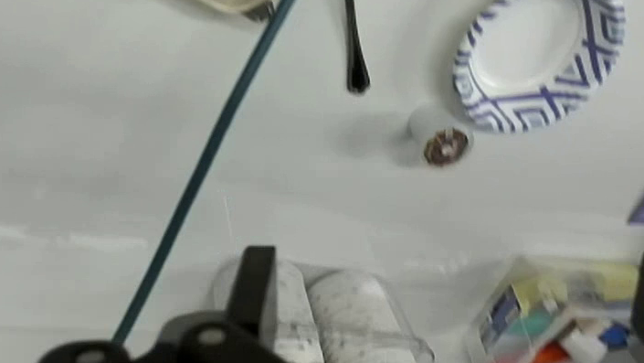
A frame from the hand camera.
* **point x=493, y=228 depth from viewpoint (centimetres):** 74.3
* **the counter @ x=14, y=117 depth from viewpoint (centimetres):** 50.9
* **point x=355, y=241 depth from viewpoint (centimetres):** 69.5
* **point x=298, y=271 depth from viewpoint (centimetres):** 68.2
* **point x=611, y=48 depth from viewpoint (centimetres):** 58.1
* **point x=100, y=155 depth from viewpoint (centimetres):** 55.0
